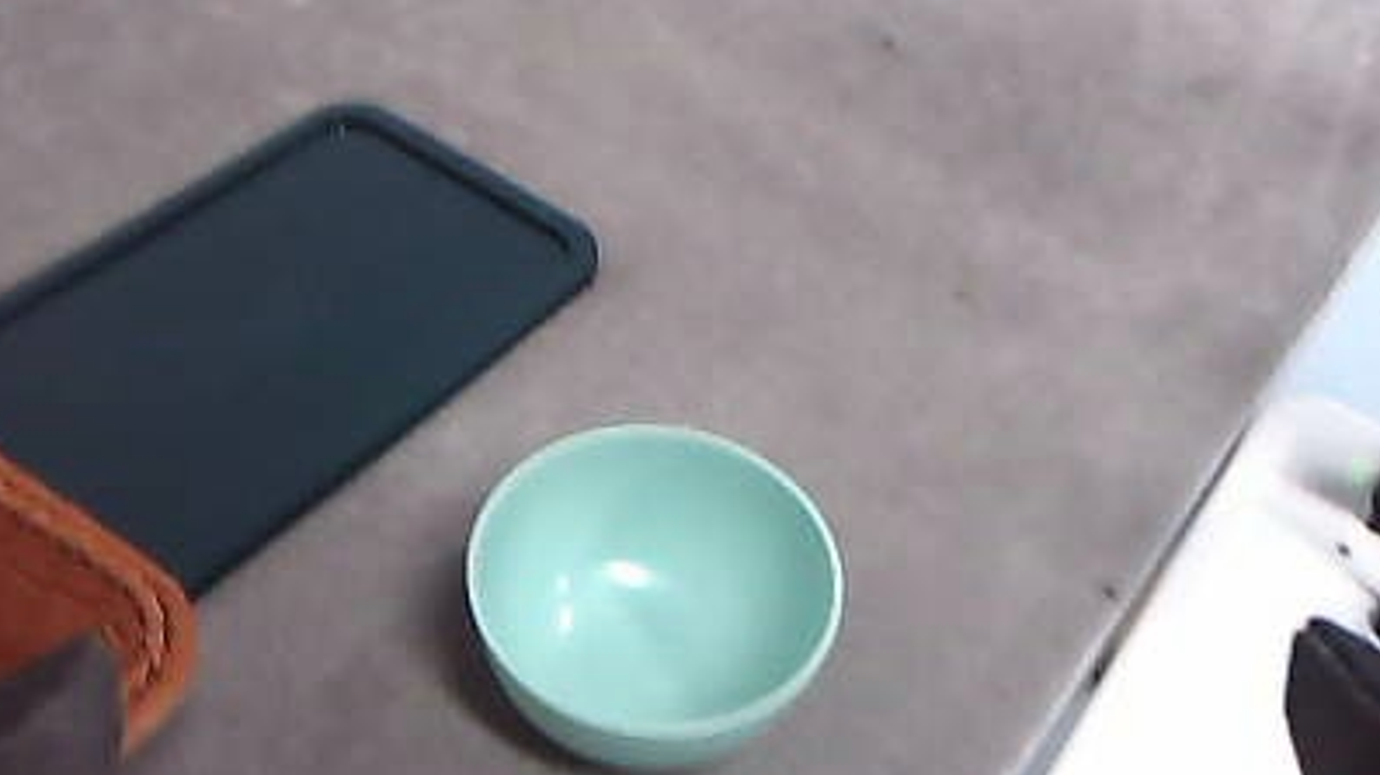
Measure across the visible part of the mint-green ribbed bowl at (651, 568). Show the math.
True span ≈ 11.9 cm
Edge pixels: (525, 713), (771, 467)
Span in pixels = sqrt((771 - 525)^2 + (713 - 467)^2) = 348 px
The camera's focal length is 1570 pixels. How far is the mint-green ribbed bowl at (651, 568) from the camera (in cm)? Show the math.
Depth = focal length * true span / span in pixels = 1570 * 11.9 / 348 = 53.7 cm
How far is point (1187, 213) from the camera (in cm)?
76.5
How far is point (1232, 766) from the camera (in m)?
0.538
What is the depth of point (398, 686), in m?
0.525
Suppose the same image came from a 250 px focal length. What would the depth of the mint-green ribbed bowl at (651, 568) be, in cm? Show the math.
Depth = focal length * true span / span in pixels = 250 * 11.9 / 348 = 8.5 cm
